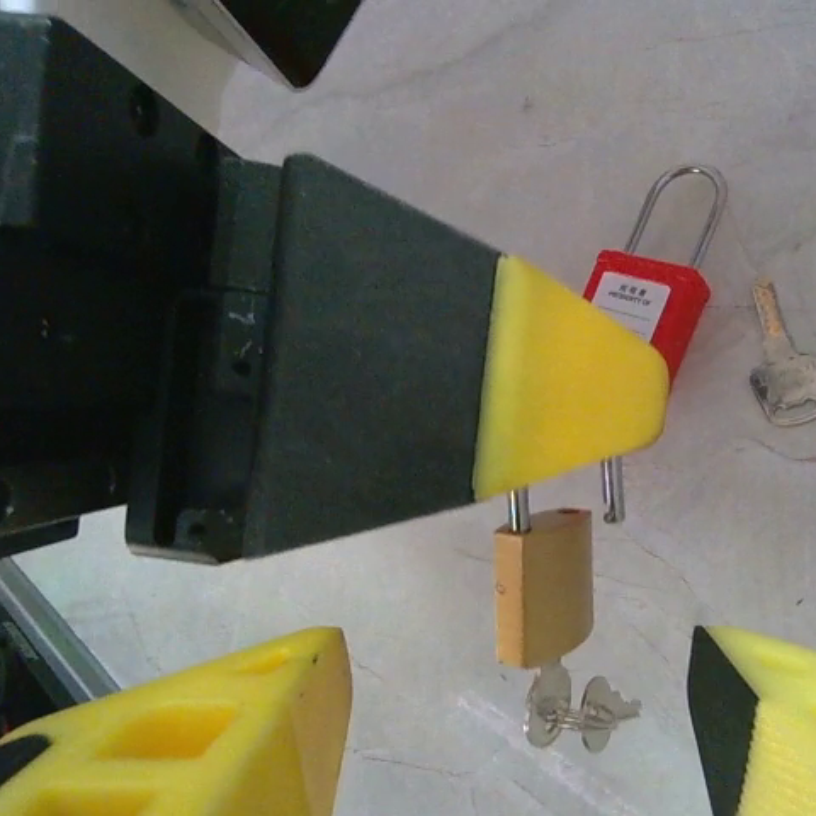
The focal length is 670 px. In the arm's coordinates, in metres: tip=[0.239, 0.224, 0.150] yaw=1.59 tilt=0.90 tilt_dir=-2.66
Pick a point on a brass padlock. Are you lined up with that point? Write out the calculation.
Brass padlock: at (544, 589)
Where the gripper would land, going straight down: (736, 641)
Gap right in the picture ≈ -0.007 m
Gap up in the picture ≈ 0.011 m
Picture right, in the arm's axes = (cos(yaw), sin(yaw)) = (cos(1.59), sin(1.59)) = (-0.019, 1.000)
Picture up, in the arm's axes = (-sin(yaw), cos(yaw)) = (-1.000, -0.019)
Move = gap right * picture right + gap up * picture up = -0.007 * (-0.019, 1.000) + 0.011 * (-1.000, -0.019) = (-0.011, -0.007) m
New position = tip + move = (0.239, 0.224) + (-0.011, -0.007) = (0.228, 0.217) m
Distance to move = sqrt((-0.011)^2 + (-0.007)^2) = 0.013 m
Lined up (within 0.02 m)? 0.013 < 0.02, so yes
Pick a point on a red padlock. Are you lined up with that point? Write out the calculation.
Red padlock: at (650, 301)
Where the gripper would land, going straight down: (736, 641)
Gap right in the picture ≈ -0.012 m
Gap up in the picture ≈ 0.110 m
Picture right, in the arm's axes = (cos(yaw), sin(yaw)) = (cos(1.59), sin(1.59)) = (-0.019, 1.000)
Picture up, in the arm's axes = (-sin(yaw), cos(yaw)) = (-1.000, -0.019)
Move = gap right * picture right + gap up * picture up = -0.012 * (-0.019, 1.000) + 0.110 * (-1.000, -0.019) = (-0.110, -0.014) m
New position = tip + move = (0.239, 0.224) + (-0.110, -0.014) = (0.129, 0.210) m
Distance to move = sqrt((-0.110)^2 + (-0.014)^2) = 0.111 m
Lined up (within 0.02 m)? 0.111 >= 0.02, so no
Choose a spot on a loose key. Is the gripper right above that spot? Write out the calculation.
Loose key: at (786, 376)
Where the gripper would land, going straight down: (736, 641)
Gap right in the picture ≈ 0.026 m
Gap up in the picture ≈ 0.083 m
Picture right, in the arm's axes = (cos(yaw), sin(yaw)) = (cos(1.59), sin(1.59)) = (-0.019, 1.000)
Picture up, in the arm's axes = (-sin(yaw), cos(yaw)) = (-1.000, -0.019)
Move = gap right * picture right + gap up * picture up = 0.026 * (-0.019, 1.000) + 0.083 * (-1.000, -0.019) = (-0.083, 0.024) m
New position = tip + move = (0.239, 0.224) + (-0.083, 0.024) = (0.156, 0.248) m
Distance to move = sqrt((-0.083)^2 + 0.024^2) = 0.086 m
Lined up (within 0.02 m)? 0.086 >= 0.02, so no
